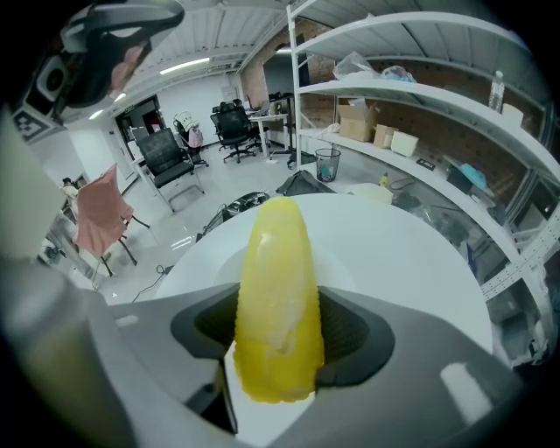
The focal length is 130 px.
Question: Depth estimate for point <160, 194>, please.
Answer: About 116 cm.

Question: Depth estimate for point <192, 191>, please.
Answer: About 172 cm.

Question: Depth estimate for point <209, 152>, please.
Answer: About 330 cm.

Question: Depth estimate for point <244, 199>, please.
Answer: About 122 cm.

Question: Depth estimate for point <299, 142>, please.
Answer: About 130 cm.

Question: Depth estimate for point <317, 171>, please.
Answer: About 119 cm.

